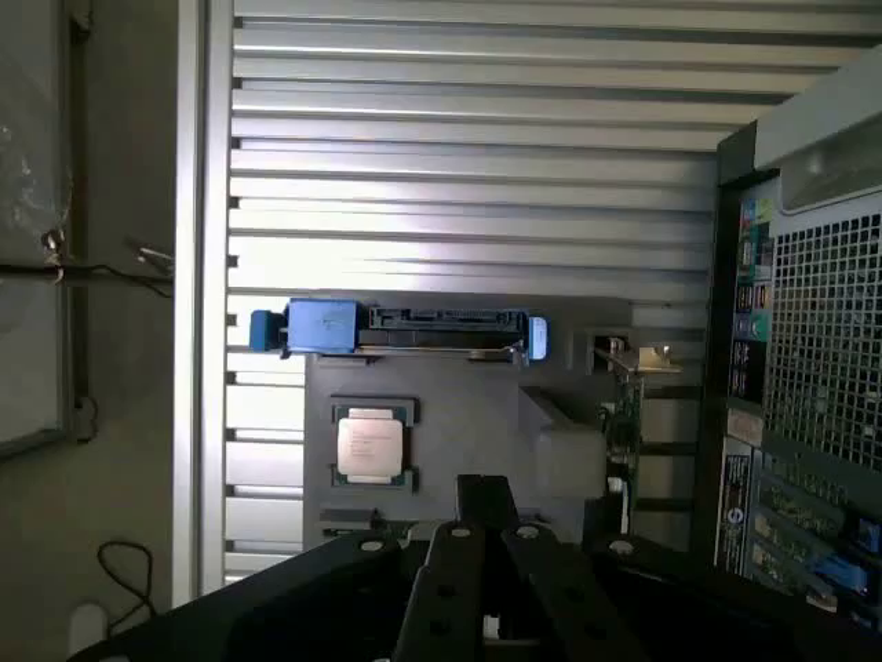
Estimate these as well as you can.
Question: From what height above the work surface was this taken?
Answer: The camera is at 36.9 centimetres.

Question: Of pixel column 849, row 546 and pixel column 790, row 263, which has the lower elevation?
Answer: It's pixel column 790, row 263.

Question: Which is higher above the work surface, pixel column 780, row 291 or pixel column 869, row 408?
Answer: Pixel column 869, row 408 is higher.

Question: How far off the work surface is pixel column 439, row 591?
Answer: It's 28.4 centimetres up.

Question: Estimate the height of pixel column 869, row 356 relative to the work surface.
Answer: It's 13.0 centimetres up.

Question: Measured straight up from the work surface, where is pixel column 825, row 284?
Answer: Its height is 9.8 centimetres.

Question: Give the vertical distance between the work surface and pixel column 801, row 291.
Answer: Its height is 7.8 centimetres.

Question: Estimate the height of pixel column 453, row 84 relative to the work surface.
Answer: It's 0.0 centimetres up.

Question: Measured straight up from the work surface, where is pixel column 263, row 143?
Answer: Its height is 0.0 centimetres.

